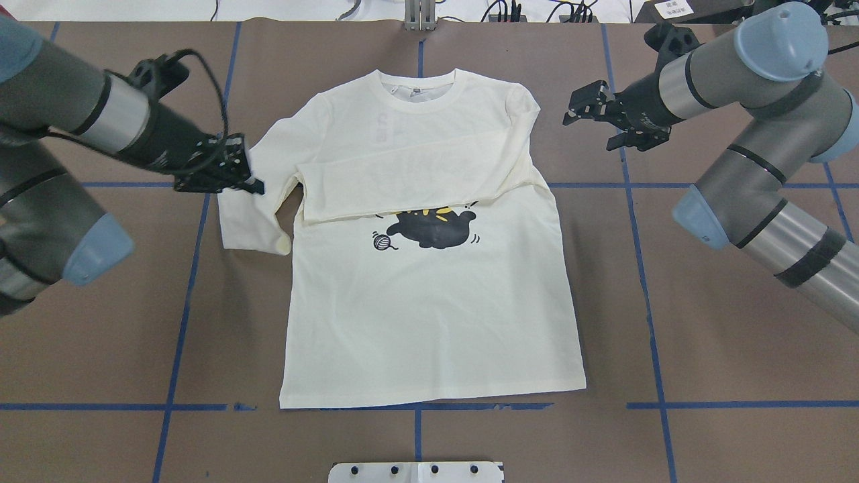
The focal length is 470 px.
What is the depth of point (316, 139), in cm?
92.1
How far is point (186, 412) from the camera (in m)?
0.750
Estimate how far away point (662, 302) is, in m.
0.823
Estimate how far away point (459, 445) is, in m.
0.737
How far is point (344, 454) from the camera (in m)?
0.730
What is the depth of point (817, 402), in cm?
76.9
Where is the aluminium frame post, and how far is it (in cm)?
(419, 15), 99.2 cm
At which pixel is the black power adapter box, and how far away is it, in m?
(684, 11), 1.109 m
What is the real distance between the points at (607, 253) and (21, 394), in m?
1.010
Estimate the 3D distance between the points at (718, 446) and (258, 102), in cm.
103.4
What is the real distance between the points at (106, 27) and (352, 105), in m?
0.584
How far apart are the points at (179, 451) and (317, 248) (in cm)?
38.4
